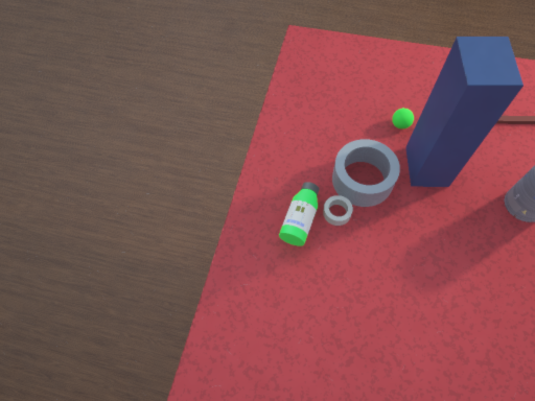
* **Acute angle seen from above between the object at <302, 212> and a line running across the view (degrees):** 69 deg
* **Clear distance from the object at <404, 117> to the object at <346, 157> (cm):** 7 cm
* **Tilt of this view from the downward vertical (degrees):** 27 deg
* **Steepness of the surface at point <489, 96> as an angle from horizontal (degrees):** 90 deg
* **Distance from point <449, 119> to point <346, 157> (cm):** 19 cm
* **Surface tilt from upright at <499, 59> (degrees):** 90 deg
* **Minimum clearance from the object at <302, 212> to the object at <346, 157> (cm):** 3 cm
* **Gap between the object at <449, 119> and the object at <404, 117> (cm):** 3 cm
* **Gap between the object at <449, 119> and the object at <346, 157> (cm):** 3 cm
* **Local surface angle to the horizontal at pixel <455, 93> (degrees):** 90 deg
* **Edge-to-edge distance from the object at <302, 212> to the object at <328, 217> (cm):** 1 cm
